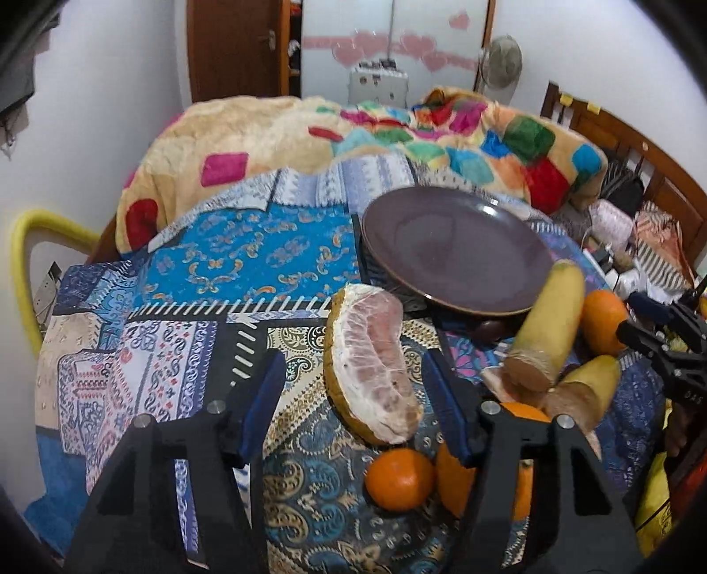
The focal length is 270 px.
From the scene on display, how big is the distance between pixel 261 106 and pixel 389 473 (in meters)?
0.881

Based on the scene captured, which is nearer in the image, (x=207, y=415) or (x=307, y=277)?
(x=207, y=415)

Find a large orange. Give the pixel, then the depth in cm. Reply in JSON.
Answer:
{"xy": [451, 481], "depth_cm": 8.9}

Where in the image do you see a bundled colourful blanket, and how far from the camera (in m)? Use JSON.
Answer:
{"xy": [354, 141], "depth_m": 0.457}

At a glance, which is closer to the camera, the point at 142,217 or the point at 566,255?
the point at 566,255

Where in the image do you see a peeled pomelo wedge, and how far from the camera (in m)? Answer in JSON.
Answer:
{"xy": [371, 367], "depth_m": 0.148}

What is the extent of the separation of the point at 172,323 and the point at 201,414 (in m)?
0.148

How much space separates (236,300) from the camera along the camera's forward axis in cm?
19.8

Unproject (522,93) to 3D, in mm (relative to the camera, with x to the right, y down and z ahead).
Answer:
(1161, -1322, 1239)

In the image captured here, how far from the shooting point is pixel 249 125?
1.757 feet

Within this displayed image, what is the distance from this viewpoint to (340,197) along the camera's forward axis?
15.88 inches

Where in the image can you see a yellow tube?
[18, 266]

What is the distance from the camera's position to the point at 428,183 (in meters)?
0.415

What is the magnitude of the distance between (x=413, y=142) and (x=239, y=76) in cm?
224.0

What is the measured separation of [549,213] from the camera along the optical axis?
20.83 inches

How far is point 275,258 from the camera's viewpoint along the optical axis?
9.05 inches

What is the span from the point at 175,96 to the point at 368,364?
9.037 feet

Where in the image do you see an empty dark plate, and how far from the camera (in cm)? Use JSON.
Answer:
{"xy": [455, 247], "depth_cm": 24.9}

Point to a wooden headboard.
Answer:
[619, 146]

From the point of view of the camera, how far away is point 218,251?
9.09 inches

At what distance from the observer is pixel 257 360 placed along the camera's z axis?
0.545ft

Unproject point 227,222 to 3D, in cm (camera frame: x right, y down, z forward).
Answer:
(-17.3, -8.5, 33.5)

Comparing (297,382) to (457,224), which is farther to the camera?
(457,224)
